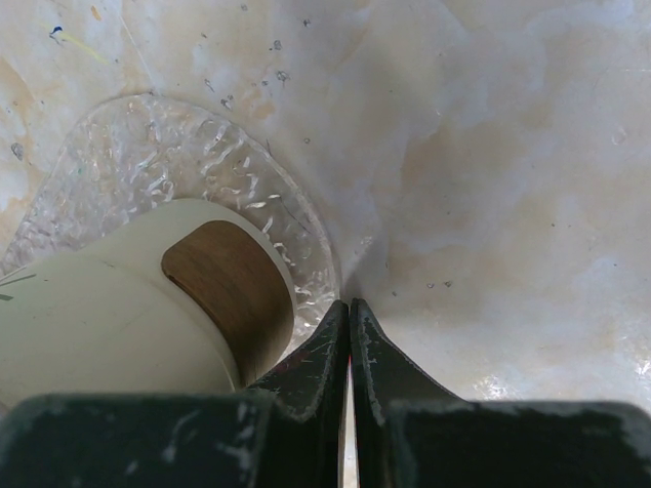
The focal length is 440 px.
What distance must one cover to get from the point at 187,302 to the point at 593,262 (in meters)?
0.105

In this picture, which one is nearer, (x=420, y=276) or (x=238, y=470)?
(x=238, y=470)

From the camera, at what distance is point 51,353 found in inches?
3.54

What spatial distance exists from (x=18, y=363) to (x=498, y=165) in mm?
111

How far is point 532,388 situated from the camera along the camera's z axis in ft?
0.449

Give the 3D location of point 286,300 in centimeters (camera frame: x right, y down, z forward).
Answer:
(-1.2, 1.9, 14.8)

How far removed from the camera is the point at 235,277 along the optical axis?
12.9 cm

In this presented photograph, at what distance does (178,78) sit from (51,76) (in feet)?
0.171

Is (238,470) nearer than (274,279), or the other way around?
(238,470)

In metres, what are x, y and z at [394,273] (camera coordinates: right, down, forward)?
(0.022, 0.009, 0.137)

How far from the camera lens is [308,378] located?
83 mm

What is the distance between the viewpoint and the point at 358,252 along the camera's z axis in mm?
139

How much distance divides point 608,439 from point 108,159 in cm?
17.0

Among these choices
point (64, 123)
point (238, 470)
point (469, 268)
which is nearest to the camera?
point (238, 470)

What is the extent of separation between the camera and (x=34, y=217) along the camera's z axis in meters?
0.198

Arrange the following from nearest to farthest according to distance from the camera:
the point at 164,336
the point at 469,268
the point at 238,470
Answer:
the point at 238,470, the point at 164,336, the point at 469,268

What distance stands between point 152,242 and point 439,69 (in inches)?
3.46

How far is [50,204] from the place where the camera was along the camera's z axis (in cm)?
18.9

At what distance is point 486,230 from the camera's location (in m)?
0.118

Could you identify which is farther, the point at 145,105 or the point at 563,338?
the point at 145,105

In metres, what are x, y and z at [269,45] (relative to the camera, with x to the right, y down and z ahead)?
(-0.015, -0.052, 0.118)

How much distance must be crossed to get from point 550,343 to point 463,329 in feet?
0.084

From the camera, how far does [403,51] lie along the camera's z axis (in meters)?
0.105
